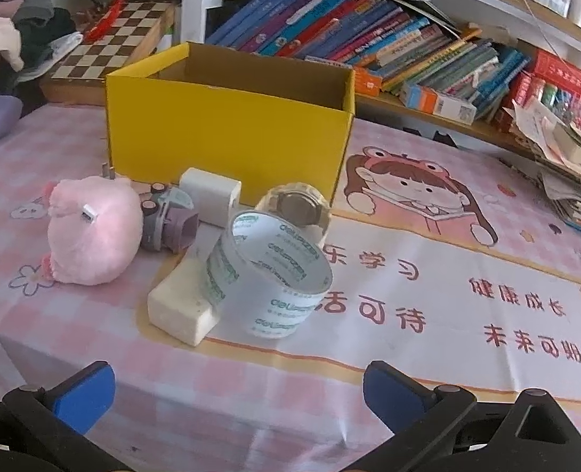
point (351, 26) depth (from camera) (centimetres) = 69.0
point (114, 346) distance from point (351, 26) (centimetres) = 69.9
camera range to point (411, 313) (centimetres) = 32.6
